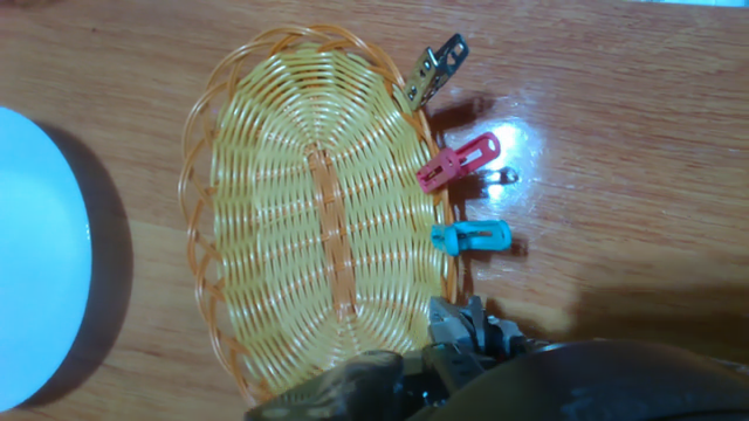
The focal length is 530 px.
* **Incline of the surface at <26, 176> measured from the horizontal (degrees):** 21
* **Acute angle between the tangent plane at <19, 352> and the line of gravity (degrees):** 62
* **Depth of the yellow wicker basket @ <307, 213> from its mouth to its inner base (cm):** 3
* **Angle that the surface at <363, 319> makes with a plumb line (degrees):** 87
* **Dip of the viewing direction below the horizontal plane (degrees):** 73
